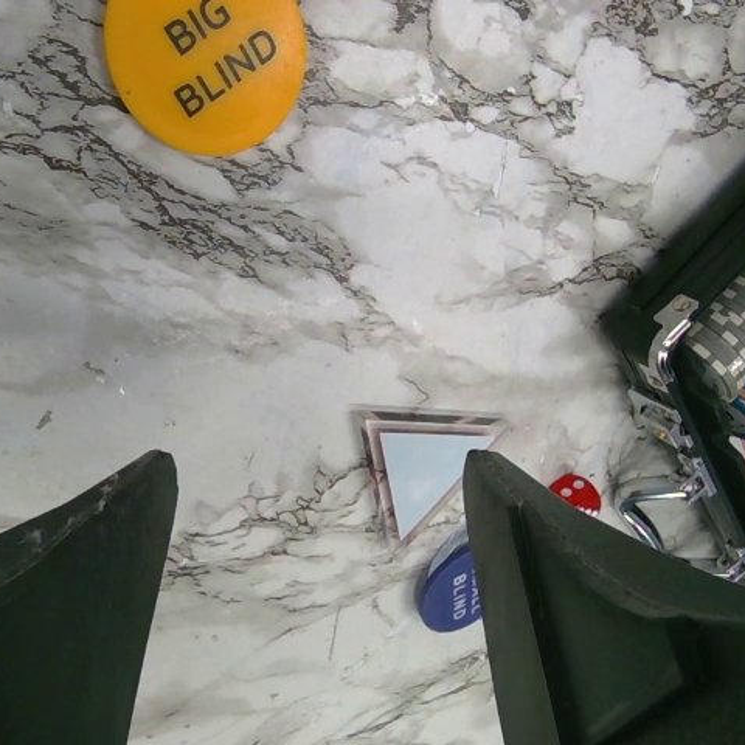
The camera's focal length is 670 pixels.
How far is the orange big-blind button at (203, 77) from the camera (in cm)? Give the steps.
Actual size ≈ 4.5 cm
Endpoints: (114, 77), (301, 77)
Size in the image = 301 − 114 = 187 px
Distance from the camera = focal length × actual size ÷ size in the image = 670 × 4.5 ÷ 187 = 16.1 cm
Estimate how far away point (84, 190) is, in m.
0.16
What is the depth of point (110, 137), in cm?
16.0
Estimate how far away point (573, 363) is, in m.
0.28
